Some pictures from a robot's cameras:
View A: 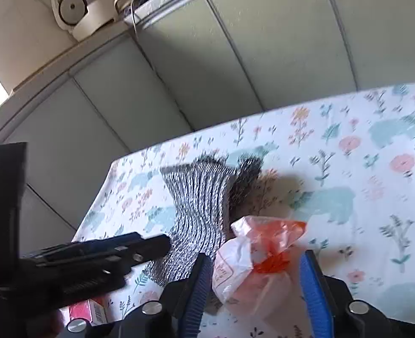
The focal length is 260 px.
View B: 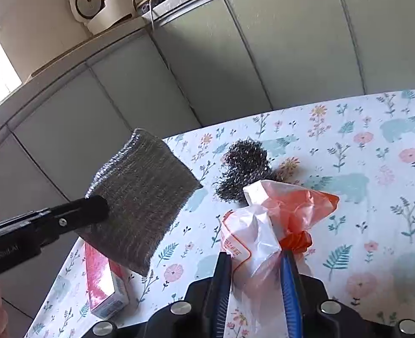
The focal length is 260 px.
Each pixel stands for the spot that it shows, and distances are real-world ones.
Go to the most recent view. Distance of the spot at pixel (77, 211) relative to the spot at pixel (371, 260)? About 21.3 centimetres
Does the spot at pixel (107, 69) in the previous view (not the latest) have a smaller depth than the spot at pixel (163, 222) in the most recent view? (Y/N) N
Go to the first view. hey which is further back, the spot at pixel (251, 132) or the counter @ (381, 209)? The spot at pixel (251, 132)
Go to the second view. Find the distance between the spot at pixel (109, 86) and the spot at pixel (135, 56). About 19.0 centimetres
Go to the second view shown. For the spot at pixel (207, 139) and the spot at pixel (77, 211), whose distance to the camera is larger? The spot at pixel (207, 139)
